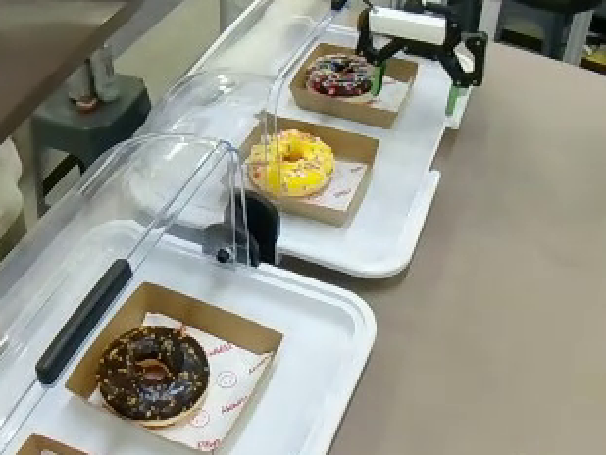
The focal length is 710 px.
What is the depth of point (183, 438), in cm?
56.5
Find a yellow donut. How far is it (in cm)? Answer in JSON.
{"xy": [289, 165], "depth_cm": 75.0}
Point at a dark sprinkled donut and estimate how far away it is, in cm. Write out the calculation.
Position in the image: (153, 371)
Edge pixels: (99, 375), (208, 375)
Size in the image = 208 − 99 = 109 px
Physical size ≈ 9.1 cm
Distance from the camera = focal length × physical size / size in the image = 710 × 9.1 / 109 = 59.3 cm
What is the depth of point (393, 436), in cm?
57.7
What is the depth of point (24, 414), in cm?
37.2
